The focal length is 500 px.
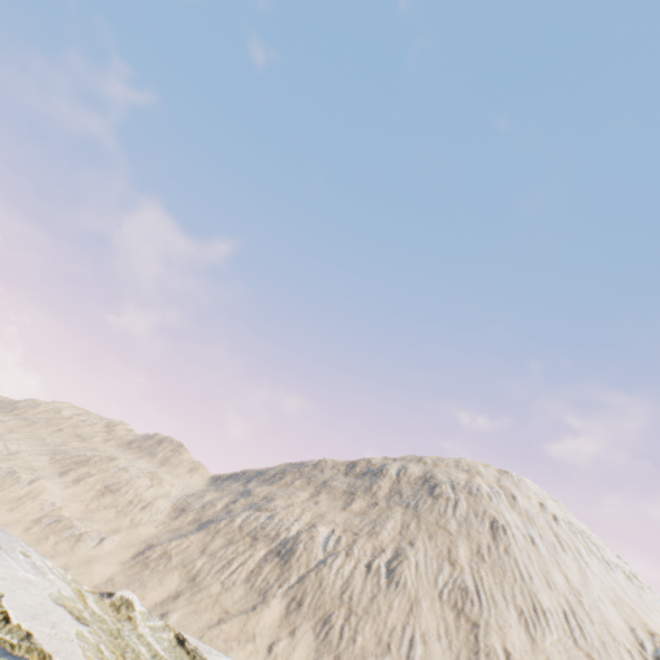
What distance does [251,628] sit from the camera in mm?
49087

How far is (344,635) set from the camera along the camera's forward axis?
50176 millimetres

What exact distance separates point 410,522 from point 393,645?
25.7 meters

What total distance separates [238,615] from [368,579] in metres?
16.4

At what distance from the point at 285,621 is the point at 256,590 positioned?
6059 mm

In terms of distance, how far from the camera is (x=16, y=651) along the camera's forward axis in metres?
12.4

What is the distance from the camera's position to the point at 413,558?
64.9 metres

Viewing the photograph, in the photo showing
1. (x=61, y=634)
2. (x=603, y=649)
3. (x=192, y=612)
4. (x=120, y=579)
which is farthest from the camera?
(x=603, y=649)

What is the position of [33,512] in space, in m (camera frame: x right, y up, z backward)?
(-40.11, -24.98, -63.08)

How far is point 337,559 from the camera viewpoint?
2446 inches

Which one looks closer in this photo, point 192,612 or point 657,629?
point 192,612

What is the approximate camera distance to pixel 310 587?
57091 mm

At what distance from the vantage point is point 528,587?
64351 millimetres

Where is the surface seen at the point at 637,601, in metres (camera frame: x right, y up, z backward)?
(43.31, -39.34, -75.79)

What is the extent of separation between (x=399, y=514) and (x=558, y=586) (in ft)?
72.0

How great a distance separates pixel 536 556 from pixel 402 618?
27.6 metres

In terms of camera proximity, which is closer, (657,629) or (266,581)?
(266,581)

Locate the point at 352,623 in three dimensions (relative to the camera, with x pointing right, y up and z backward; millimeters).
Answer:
(1989, -30899, -52178)

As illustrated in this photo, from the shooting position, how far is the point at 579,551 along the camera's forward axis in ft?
264

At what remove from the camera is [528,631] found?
5661cm

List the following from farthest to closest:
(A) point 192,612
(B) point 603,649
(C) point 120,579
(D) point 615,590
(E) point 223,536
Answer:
(D) point 615,590 > (E) point 223,536 > (B) point 603,649 > (C) point 120,579 > (A) point 192,612

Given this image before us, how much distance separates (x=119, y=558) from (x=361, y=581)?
98.5ft

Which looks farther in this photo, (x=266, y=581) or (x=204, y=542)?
(x=204, y=542)
